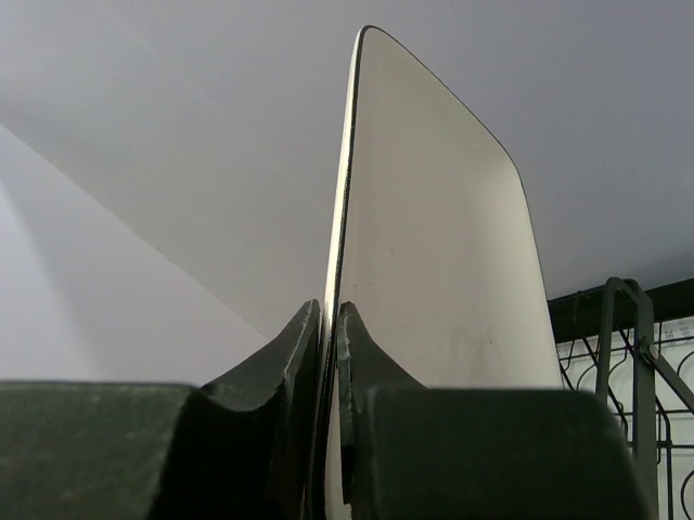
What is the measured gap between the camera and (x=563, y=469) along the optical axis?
0.098 feet

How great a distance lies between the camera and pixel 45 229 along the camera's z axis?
73.9cm

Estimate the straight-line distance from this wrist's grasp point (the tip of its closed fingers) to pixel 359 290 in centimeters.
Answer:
3.9

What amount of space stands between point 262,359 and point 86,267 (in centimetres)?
80.2

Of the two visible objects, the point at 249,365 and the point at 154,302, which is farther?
the point at 154,302

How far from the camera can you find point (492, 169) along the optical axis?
29.8 centimetres

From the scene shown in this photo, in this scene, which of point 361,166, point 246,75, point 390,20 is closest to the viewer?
point 361,166

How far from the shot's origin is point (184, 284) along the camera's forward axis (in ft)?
2.79

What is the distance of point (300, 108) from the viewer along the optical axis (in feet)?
1.67

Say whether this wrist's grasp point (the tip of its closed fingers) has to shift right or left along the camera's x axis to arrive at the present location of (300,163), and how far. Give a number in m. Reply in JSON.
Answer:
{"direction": "left", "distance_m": 0.056}

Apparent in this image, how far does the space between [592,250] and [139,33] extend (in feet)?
1.98

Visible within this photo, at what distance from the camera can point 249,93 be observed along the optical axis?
522mm

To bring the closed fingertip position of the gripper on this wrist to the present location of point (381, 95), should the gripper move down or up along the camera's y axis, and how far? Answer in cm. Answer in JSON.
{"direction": "up", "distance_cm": 11.0}

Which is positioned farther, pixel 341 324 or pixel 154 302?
pixel 154 302

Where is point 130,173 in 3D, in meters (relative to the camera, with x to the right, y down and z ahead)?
(-0.367, -0.157, 0.714)

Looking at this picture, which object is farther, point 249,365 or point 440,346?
point 440,346

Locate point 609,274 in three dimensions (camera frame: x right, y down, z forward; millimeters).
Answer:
(308, 10, 494)

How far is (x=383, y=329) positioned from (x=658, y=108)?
345 mm

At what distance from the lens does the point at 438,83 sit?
0.897ft

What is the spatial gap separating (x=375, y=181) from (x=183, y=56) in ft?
1.42

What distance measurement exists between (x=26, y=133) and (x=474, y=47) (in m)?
0.77

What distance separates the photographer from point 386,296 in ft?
0.65

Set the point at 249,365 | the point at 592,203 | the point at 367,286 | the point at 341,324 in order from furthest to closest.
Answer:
the point at 592,203 > the point at 367,286 > the point at 341,324 > the point at 249,365

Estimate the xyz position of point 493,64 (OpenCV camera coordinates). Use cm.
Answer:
(13.5, -18.7, 39.0)

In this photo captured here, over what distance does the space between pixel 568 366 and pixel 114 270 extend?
0.77 m

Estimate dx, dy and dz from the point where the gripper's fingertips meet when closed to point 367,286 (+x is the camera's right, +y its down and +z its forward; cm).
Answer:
(1.5, -0.8, 4.1)

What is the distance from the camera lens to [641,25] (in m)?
0.33
